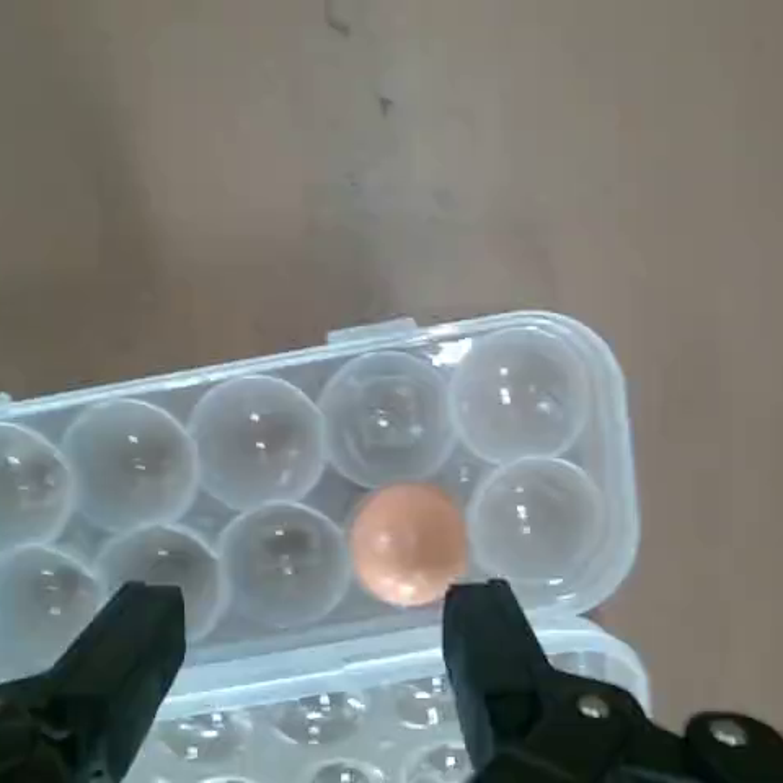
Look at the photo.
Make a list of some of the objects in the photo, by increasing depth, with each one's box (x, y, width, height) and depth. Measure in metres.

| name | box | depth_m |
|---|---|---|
| brown egg | [349, 484, 118, 123] | 0.211 |
| clear plastic egg carton | [126, 620, 523, 163] | 0.255 |

